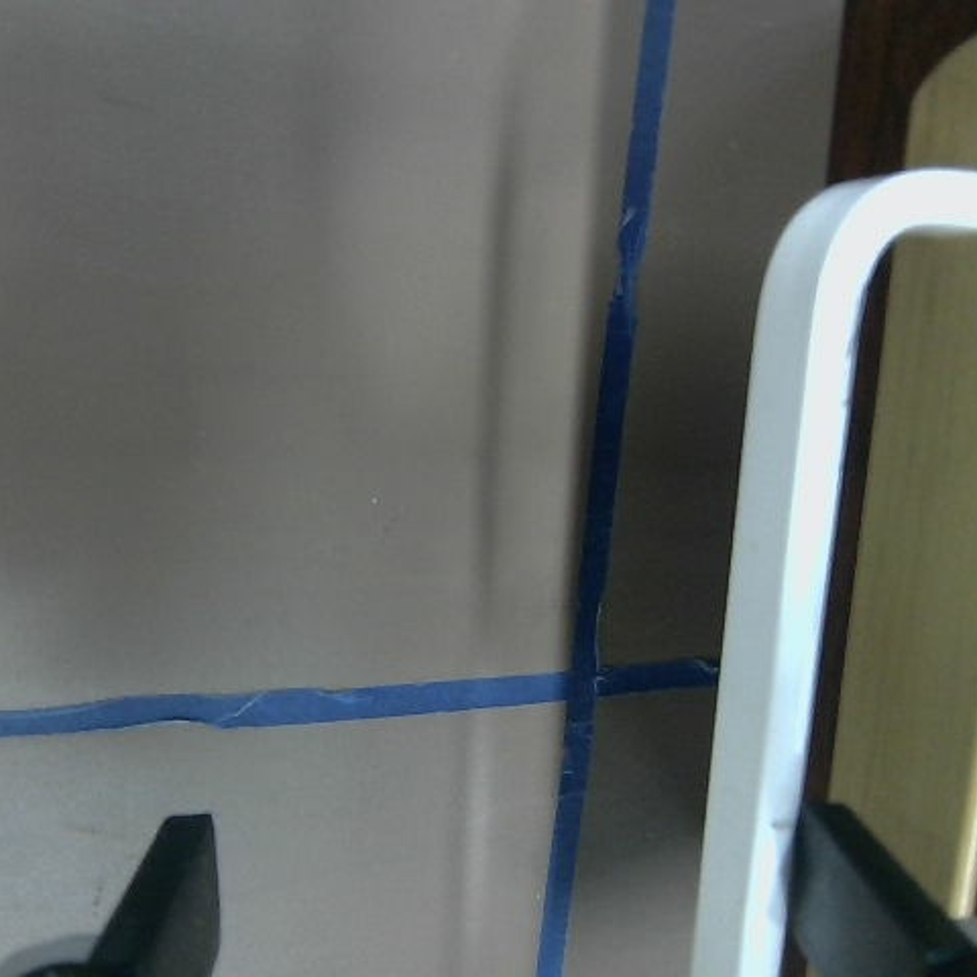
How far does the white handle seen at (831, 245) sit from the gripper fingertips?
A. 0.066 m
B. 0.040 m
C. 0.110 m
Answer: C
